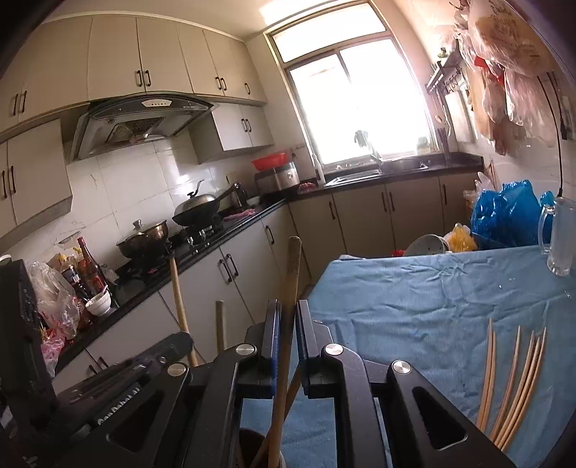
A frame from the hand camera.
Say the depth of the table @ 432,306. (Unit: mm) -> That's 314mm.
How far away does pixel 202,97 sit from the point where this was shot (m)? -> 1.171m or so.
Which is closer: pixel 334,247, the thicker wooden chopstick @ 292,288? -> The thicker wooden chopstick @ 292,288 is in front.
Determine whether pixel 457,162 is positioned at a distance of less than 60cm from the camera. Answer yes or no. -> No
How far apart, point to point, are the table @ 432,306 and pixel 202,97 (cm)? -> Close to 164.0cm.
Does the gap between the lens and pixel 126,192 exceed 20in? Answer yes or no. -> Yes
